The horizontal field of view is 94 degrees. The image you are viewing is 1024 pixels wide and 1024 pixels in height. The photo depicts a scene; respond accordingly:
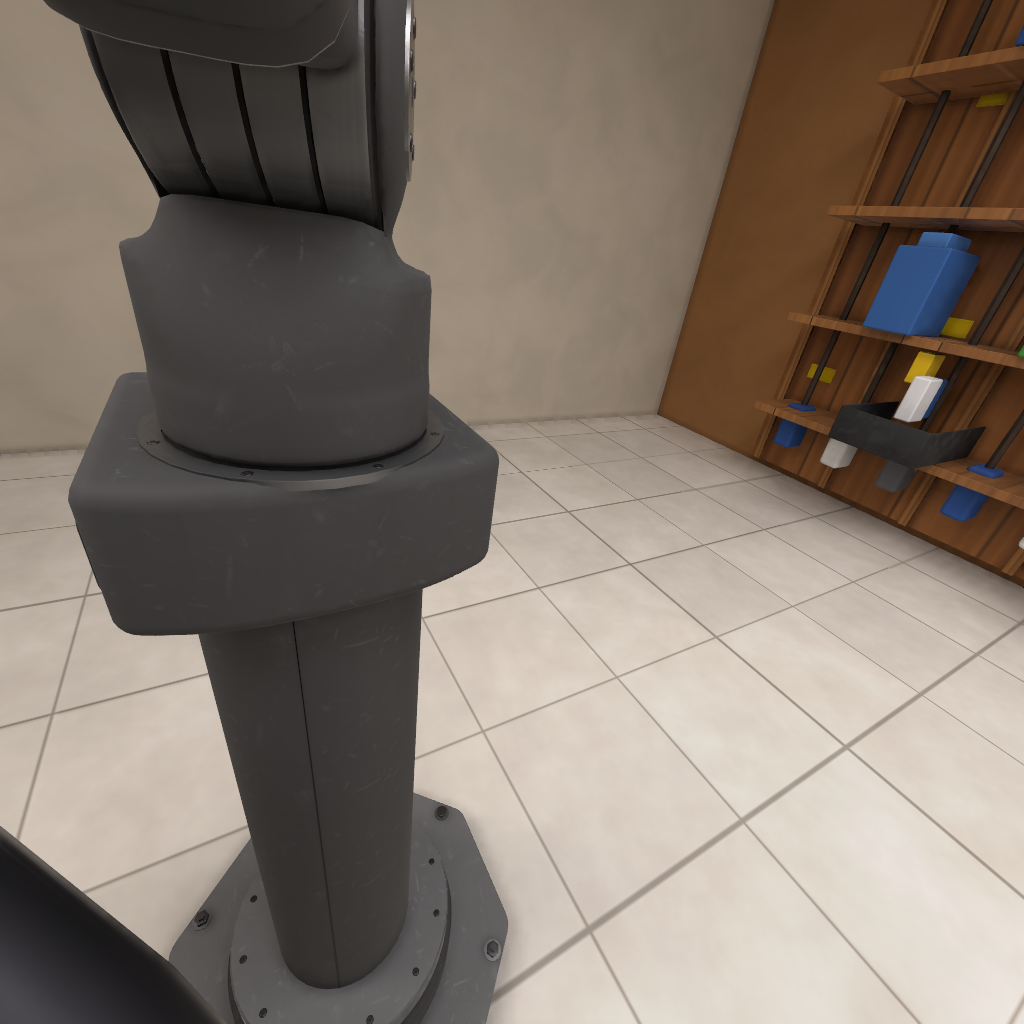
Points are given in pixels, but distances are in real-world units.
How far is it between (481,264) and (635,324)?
1.149 meters

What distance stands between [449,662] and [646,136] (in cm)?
280.4

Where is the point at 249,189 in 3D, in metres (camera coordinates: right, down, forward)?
(-0.117, -0.144, 0.214)

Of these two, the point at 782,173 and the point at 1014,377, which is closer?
the point at 1014,377

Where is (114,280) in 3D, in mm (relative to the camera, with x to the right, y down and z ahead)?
(-1481, -863, 1780)

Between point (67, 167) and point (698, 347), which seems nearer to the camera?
point (67, 167)

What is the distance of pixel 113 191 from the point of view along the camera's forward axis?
5.477ft

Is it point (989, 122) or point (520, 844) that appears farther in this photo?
point (989, 122)

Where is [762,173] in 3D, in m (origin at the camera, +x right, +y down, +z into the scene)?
(1.390, -1.879, 2.652)

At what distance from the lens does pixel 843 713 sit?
1.265m

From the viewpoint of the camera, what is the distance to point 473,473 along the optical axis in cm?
29.2

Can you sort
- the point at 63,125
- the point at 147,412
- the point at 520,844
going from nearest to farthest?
the point at 147,412, the point at 520,844, the point at 63,125

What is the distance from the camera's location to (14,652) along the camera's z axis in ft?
3.626

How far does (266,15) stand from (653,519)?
208.2 centimetres

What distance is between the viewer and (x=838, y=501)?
8.320ft

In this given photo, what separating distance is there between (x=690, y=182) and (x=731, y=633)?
8.622 feet

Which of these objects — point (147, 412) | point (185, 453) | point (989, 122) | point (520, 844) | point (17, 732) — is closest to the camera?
point (185, 453)

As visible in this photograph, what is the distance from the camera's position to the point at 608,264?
275.3 cm

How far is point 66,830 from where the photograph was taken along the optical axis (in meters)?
0.817

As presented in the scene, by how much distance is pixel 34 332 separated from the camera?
1744 mm

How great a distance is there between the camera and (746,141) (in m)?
2.703

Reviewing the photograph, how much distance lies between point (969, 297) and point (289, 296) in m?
2.740

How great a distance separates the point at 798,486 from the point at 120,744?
9.772 ft
